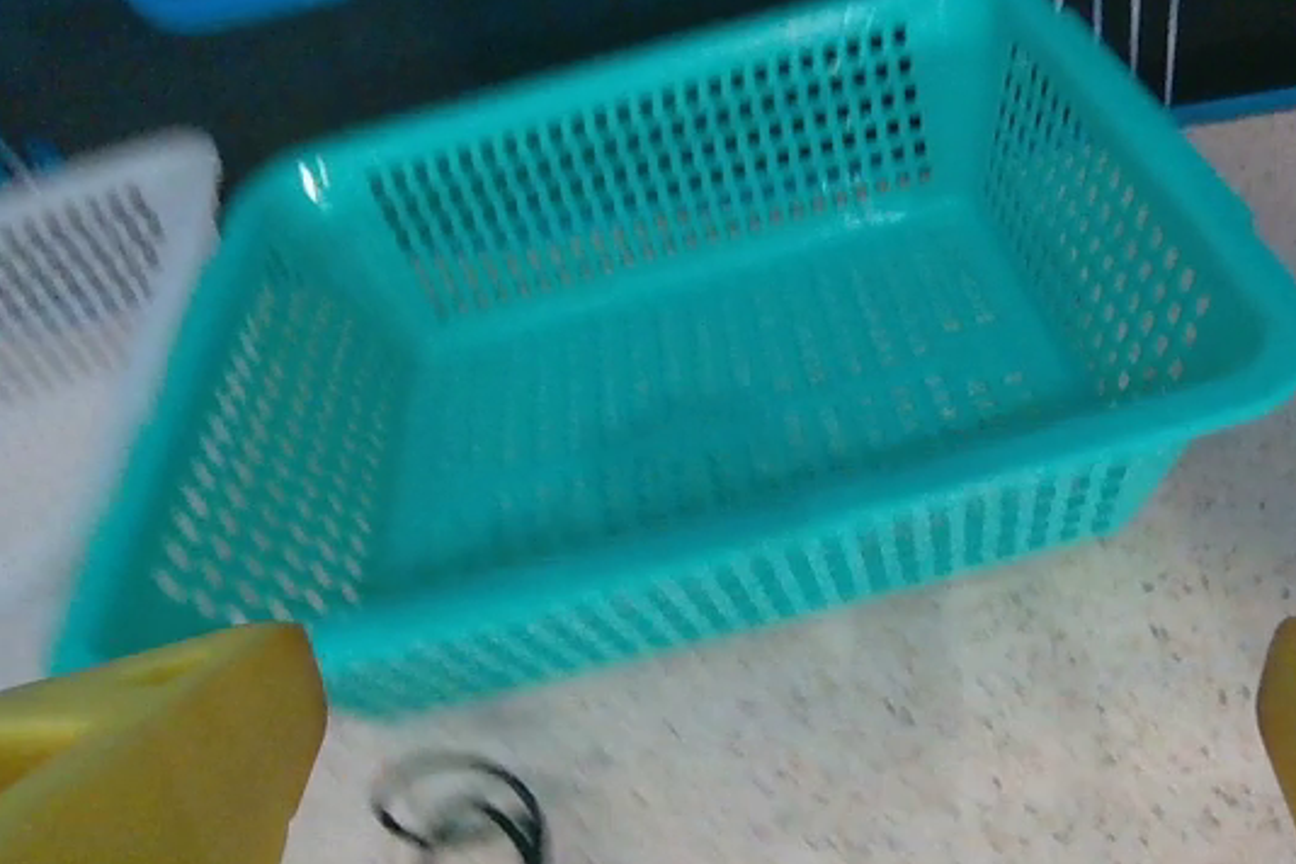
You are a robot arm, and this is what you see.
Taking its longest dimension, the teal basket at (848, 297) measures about 35 cm.
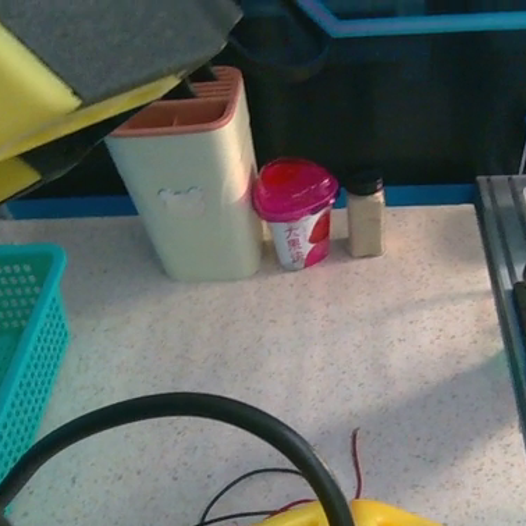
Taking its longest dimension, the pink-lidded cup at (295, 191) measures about 13 cm.
